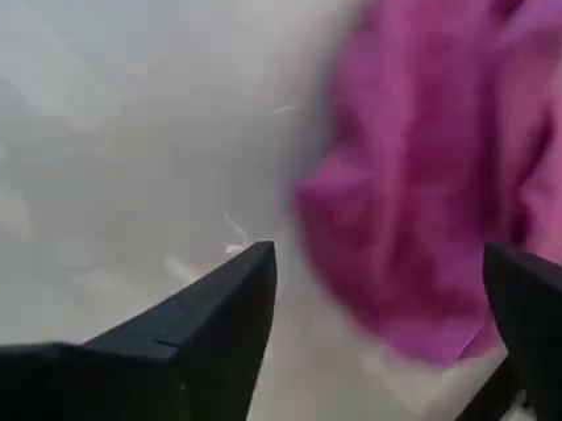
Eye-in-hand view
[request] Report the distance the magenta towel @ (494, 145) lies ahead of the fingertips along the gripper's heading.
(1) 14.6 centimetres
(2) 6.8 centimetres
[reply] (2)
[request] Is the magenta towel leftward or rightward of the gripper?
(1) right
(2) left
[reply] (1)
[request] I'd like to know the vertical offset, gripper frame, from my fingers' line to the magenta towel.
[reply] up by 1.2 centimetres
